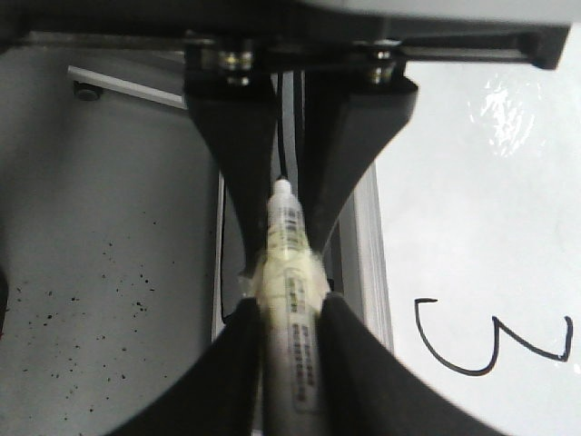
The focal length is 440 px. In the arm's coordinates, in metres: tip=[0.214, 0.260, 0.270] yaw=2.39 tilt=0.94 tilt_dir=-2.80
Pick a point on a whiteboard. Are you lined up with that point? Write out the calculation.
Whiteboard: pixel (478, 179)
Going straight down, the gripper lands at: (296, 329)
Gap right in the image ≈ 0.195 m
Gap up in the image ≈ 0.127 m
Image right, in the arm's axes = (cos(yaw), sin(yaw)) = (cos(2.39), sin(2.39)) = (-0.731, 0.683)
Image up, in the arm's axes = (-sin(yaw), cos(yaw)) = (-0.683, -0.731)
Move = gap right × image right + gap up × image up = 0.195 × (-0.731, 0.683) + 0.127 × (-0.683, -0.731) = (-0.229, 0.040) m
Goal = tip + move = (0.214, 0.260) + (-0.229, 0.040) = (-0.015, 0.300) m
Length of the move = √((-0.229)² + 0.040²) = 0.232 m
Lined up (within 0.02 m)? 0.232 ≥ 0.02, so no
